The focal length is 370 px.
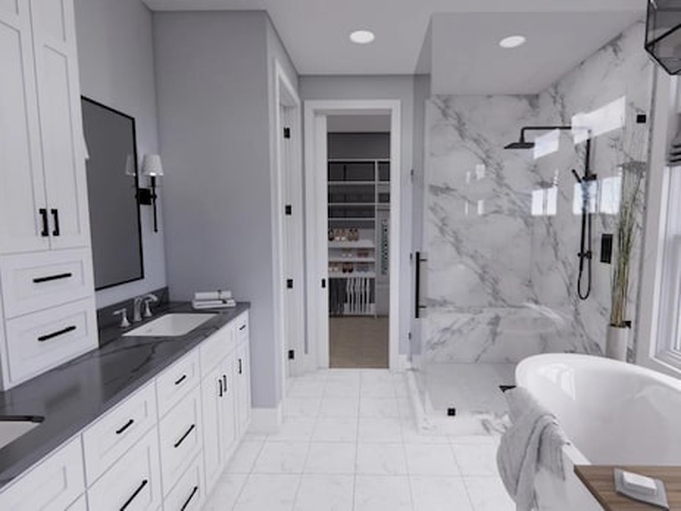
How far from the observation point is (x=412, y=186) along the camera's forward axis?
350 cm

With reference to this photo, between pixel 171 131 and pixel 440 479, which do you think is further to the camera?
pixel 171 131

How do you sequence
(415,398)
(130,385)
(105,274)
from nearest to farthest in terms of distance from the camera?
(130,385) → (105,274) → (415,398)

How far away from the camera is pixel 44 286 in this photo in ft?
4.98

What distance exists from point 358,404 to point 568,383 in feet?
5.45

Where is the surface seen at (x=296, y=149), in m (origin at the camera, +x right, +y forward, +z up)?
(-0.39, 3.47, 0.98)

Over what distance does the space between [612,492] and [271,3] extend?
9.53 feet

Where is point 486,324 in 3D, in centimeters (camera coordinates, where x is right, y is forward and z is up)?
(142, 351, -67)

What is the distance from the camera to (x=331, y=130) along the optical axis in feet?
18.3

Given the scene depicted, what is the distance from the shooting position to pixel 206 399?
201cm

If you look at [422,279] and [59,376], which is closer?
[59,376]

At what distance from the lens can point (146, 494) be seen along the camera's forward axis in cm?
149

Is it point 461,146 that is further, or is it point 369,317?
point 369,317

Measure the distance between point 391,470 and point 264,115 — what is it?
241 centimetres

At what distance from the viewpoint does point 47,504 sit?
1.02m

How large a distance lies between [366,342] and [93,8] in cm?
386

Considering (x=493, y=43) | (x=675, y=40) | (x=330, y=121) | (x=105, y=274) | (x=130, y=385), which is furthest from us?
(x=330, y=121)

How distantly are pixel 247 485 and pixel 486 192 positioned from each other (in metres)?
3.02

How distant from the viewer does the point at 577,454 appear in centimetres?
125

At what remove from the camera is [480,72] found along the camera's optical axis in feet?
9.68

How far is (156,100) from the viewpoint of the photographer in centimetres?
260

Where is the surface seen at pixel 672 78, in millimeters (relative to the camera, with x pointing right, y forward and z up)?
(1774, 1870, 940)

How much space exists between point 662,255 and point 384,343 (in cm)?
305
